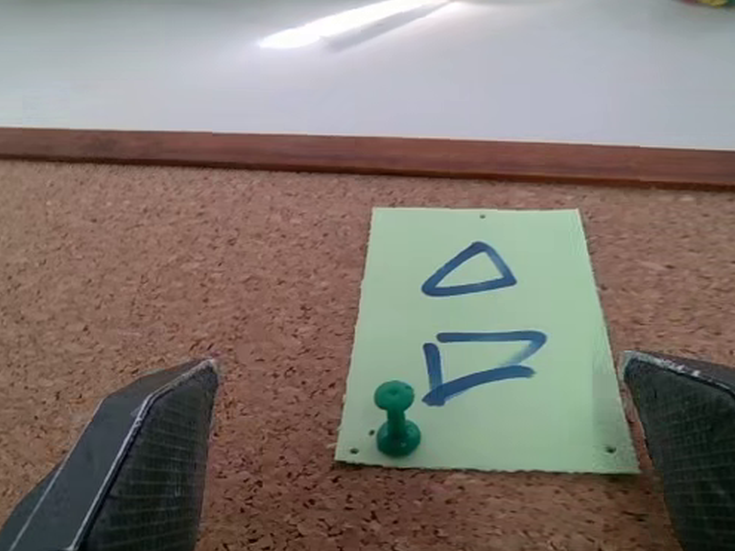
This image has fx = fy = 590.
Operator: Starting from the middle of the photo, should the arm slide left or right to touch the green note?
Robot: right
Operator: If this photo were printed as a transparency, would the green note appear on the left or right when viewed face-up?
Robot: right
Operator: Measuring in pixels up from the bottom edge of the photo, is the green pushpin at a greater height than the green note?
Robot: no
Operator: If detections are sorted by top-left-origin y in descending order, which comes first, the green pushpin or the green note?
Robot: the green pushpin
